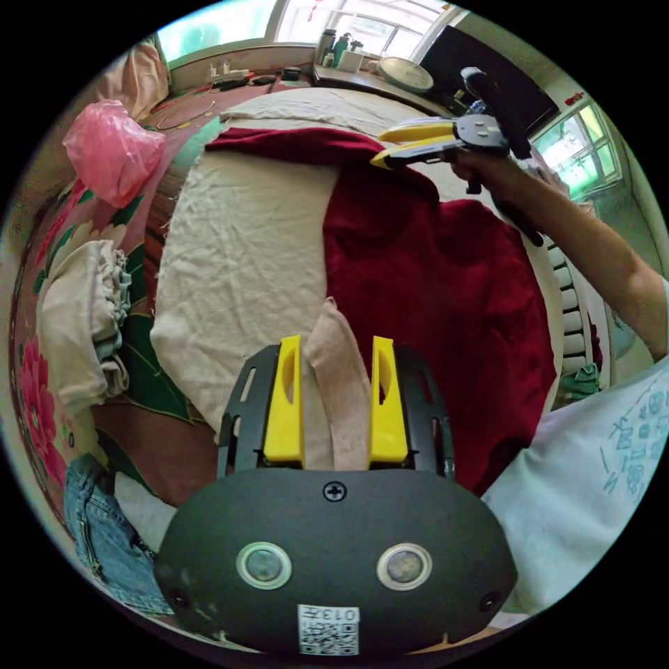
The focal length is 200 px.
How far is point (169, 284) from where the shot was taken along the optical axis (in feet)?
0.631

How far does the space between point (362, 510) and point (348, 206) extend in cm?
33.5

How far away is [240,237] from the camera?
0.225 meters

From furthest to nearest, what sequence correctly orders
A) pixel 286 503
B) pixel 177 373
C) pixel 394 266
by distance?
1. pixel 394 266
2. pixel 177 373
3. pixel 286 503

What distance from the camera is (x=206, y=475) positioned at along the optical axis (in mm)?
246

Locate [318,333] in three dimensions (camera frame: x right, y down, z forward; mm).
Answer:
(-22, -6, 224)

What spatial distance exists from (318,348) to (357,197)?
0.822 ft

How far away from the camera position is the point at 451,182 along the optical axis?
380 millimetres

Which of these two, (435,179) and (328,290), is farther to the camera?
(435,179)

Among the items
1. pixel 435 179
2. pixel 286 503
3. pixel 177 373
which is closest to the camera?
pixel 286 503

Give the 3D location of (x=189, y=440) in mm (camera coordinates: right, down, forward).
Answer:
(-254, 175, 249)

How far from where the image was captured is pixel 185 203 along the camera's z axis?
8.16 inches

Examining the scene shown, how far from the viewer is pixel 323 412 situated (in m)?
0.215

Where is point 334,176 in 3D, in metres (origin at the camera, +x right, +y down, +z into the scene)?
(-0.006, -0.287, 0.279)

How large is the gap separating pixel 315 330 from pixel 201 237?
0.209 meters

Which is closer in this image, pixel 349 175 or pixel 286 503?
pixel 286 503

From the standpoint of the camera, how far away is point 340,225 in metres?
0.253

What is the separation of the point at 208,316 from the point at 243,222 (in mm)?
140

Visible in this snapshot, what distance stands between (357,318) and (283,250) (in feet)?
0.432

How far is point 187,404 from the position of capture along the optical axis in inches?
10.13

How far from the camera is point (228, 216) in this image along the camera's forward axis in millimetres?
224

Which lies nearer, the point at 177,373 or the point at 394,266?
the point at 177,373

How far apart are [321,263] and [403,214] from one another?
0.178 m
